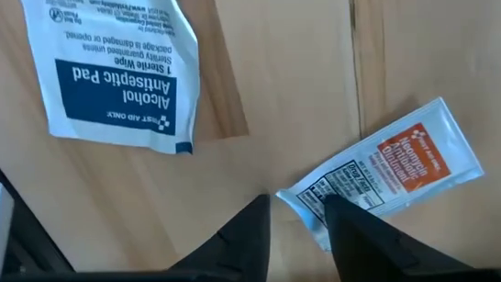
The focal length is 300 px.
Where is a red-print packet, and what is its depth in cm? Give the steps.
Position in the image: (413, 160)
Edge pixels: (304, 223), (463, 134)
Span in pixels = √((463 − 304)² + (223 − 134)²) = 182 px
Actual span ≈ 5.7 cm
Distance = focal length × actual span / span in pixels = 300 × 5.7 / 182 = 9.4 cm
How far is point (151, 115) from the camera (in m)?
0.09
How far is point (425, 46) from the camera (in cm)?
7.7
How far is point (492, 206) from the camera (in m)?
0.10
